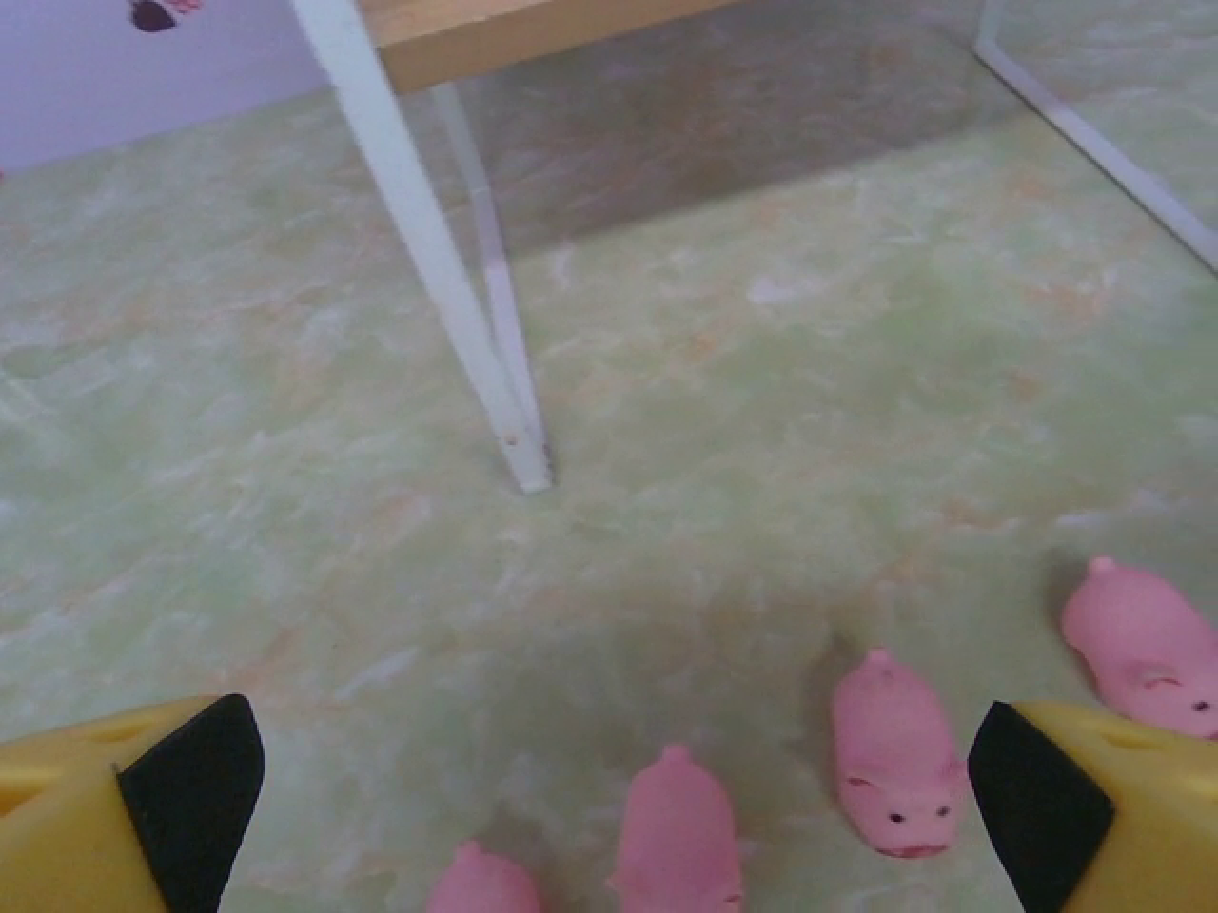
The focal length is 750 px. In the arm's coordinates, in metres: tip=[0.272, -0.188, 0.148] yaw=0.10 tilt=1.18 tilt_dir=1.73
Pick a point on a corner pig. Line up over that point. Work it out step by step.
Corner pig: pixel (1148, 645)
Going straight down, the gripper lands at: (679, 855)
Gap right in the image ≈ 0.123 m
Gap up in the image ≈ 0.046 m
Image right, in the arm's axes = (cos(yaw), sin(yaw)) = (cos(0.10), sin(0.10)) = (0.995, 0.100)
Image up, in the arm's axes = (-sin(yaw), cos(yaw)) = (-0.100, 0.995)
Move = gap right × image right + gap up × image up = 0.123 × (0.995, 0.100) + 0.046 × (-0.100, 0.995) = (0.118, 0.058) m
Target = tip + move = (0.272, -0.188) + (0.118, 0.058) = (0.390, -0.130) m
Length of the move = √(0.118² + 0.058²) = 0.131 m
Lined up before moving (within 0.02 m)? 0.131 ≥ 0.02, so no
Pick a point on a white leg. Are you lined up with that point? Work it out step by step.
White leg: pixel (501, 404)
Going straight down, the gripper lands at: (679, 855)
Gap right in the image ≈ -0.049 m
Gap up in the image ≈ 0.124 m
Image right, in the arm's axes = (cos(yaw), sin(yaw)) = (cos(0.10), sin(0.10)) = (0.995, 0.100)
Image up, in the arm's axes = (-sin(yaw), cos(yaw)) = (-0.100, 0.995)
Move = gap right × image right + gap up × image up = -0.049 × (0.995, 0.100) + 0.124 × (-0.100, 0.995) = (-0.061, 0.118) m
Target = tip + move = (0.272, -0.188) + (-0.061, 0.118) = (0.211, -0.070) m
Length of the move = √((-0.061)² + 0.118²) = 0.133 m
Lined up (within 0.02 m)? 0.133 ≥ 0.02, so no
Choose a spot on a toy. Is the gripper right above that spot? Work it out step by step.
Toy: pixel (903, 780)
Going straight down, the gripper lands at: (679, 855)
Gap right in the image ≈ 0.056 m
Gap up in the image ≈ 0.016 m
Image right, in the arm's axes = (cos(yaw), sin(yaw)) = (cos(0.10), sin(0.10)) = (0.995, 0.100)
Image up, in the arm's axes = (-sin(yaw), cos(yaw)) = (-0.100, 0.995)
Move = gap right × image right + gap up × image up = 0.056 × (0.995, 0.100) + 0.016 × (-0.100, 0.995) = (0.054, 0.022) m
Target = tip + move = (0.272, -0.188) + (0.054, 0.022) = (0.326, -0.166) m
Length of the move = √(0.054² + 0.022²) = 0.058 m
Lined up (within 0.02 m)? 0.058 ≥ 0.02, so no
